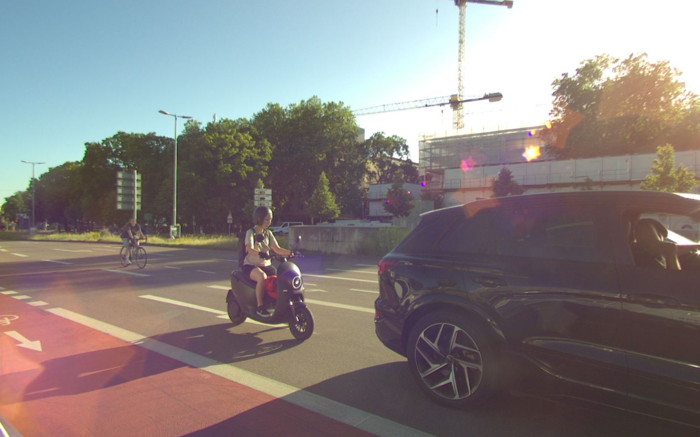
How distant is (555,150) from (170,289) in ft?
200

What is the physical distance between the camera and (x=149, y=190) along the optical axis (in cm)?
7716

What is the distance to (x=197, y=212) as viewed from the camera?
67.7m

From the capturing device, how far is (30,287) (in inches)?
402

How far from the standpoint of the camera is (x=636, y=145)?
4839cm

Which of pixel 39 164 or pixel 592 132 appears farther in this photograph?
pixel 592 132

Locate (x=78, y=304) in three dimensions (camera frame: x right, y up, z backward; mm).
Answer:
(-5072, -1571, -7928)

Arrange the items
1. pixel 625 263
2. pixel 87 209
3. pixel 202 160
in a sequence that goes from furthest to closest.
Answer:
pixel 87 209 > pixel 202 160 > pixel 625 263

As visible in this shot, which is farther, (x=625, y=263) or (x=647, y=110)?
(x=647, y=110)

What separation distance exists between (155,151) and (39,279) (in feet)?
233

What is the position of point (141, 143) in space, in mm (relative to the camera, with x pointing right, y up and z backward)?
(-36401, 12650, -73885)

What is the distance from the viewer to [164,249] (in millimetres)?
24679

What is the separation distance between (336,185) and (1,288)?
2677 inches

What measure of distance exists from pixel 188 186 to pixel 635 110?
55789 mm

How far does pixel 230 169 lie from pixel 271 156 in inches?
560

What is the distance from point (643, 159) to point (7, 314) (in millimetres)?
49174

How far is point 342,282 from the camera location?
10.2m

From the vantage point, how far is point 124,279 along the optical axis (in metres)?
11.4

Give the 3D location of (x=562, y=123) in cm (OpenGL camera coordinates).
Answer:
(2921, 1280, -5971)

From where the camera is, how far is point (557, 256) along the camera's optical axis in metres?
2.94

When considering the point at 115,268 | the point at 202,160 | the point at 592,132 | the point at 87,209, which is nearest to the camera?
the point at 115,268

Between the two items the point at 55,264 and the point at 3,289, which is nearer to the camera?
the point at 3,289

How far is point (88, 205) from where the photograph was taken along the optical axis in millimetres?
75774
